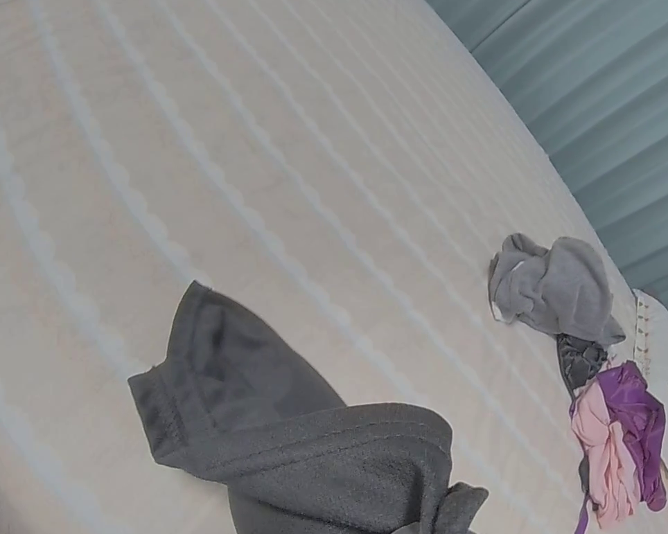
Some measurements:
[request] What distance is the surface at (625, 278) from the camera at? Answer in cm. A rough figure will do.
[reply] 130 cm
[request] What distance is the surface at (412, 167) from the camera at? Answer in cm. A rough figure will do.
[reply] 52 cm
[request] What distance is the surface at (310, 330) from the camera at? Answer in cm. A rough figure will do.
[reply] 30 cm
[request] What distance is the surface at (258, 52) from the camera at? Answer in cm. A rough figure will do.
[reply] 46 cm
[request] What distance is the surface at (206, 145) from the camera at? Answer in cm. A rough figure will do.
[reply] 34 cm
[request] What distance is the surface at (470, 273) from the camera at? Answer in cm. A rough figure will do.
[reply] 46 cm
